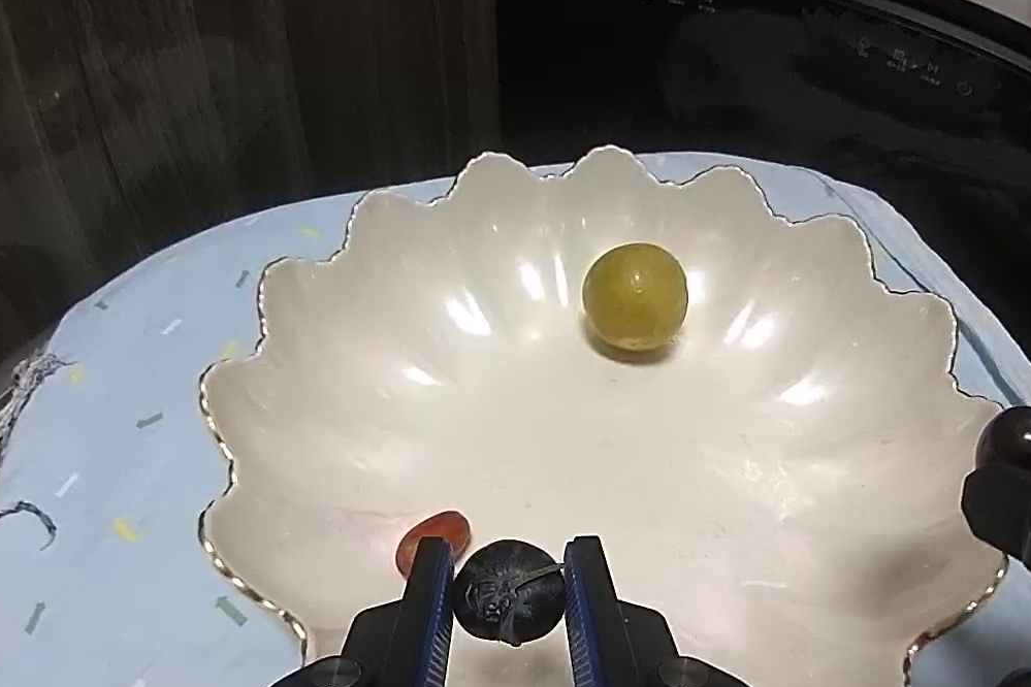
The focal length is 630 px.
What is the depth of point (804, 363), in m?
0.267
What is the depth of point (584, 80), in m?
0.558
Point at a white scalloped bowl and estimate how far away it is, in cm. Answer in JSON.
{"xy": [764, 482], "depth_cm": 23.8}
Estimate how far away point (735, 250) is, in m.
0.287
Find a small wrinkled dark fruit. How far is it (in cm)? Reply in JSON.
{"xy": [506, 588], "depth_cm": 11.5}
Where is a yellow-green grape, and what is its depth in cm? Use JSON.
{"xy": [638, 286], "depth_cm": 26.2}
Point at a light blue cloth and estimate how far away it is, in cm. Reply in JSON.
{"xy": [93, 621], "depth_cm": 20.6}
